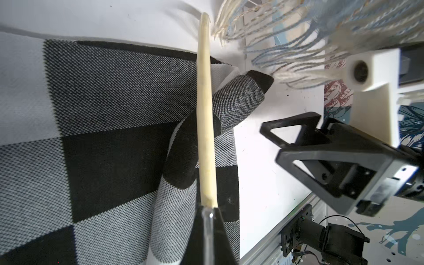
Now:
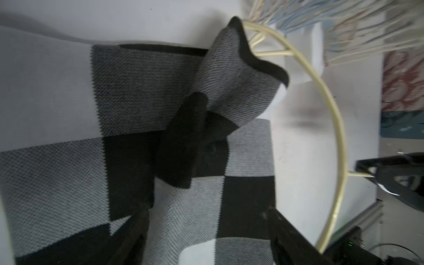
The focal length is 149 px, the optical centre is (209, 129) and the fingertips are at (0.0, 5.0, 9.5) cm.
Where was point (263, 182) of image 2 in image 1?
[227, 171]
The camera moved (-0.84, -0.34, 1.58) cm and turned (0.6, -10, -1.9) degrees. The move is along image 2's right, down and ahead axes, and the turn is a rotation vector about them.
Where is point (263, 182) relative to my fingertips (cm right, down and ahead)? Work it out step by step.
Same point in image 1: (227, 171)
Lens distortion: small
Corrected for the turn = (227, 171) rotated by (-0.6, 10, 1.9) degrees = (253, 175)
Disparity in x = 253 - 263 = -10 px
Pixels from centre = 253 - 209 = 44 px
Depth = (focal length · move right - pixels from centre · move ahead) / disparity = (149 · (-0.84) - 44 · 1.58) / (-10) = (-125.16 - 69.52) / (-10) = -194.68 / (-10) = 19.5 cm
Right of the camera ≈ 7.0 cm
Down from the camera ≈ 6.5 cm
From the fingertips = (right, down, depth) - fingertips = (7.0, 6.5, 19.5) - (0.0, 5.0, 9.5) = (7.0, 1.5, 10.0) cm
Between the fingers? no
